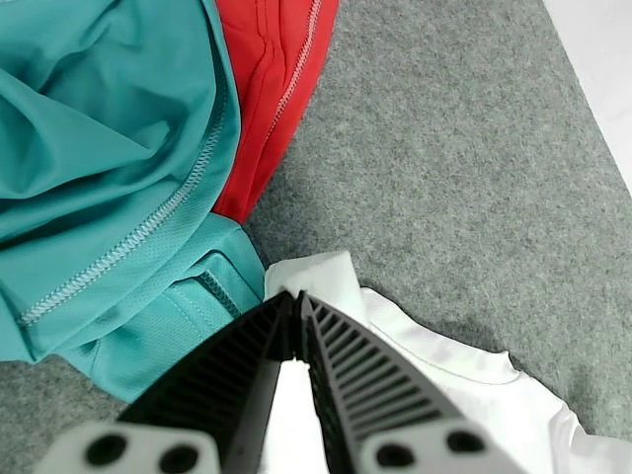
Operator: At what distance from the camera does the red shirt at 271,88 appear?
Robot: Approx. 224 mm
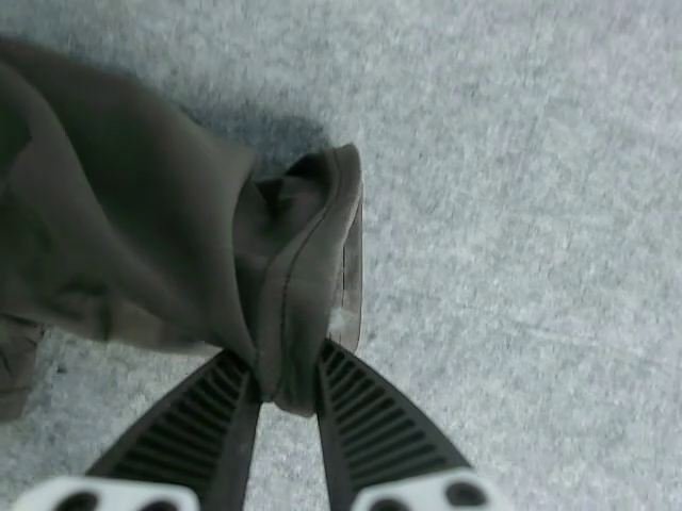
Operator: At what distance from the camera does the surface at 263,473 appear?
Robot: Approx. 284 mm
